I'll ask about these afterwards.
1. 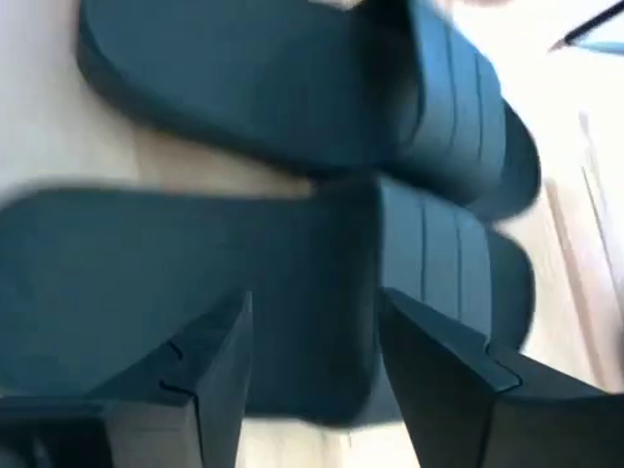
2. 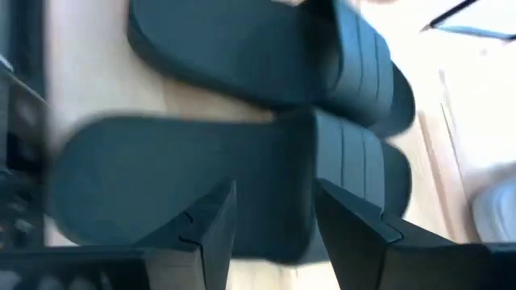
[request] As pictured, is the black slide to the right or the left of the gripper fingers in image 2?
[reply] left
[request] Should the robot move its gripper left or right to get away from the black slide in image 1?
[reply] right
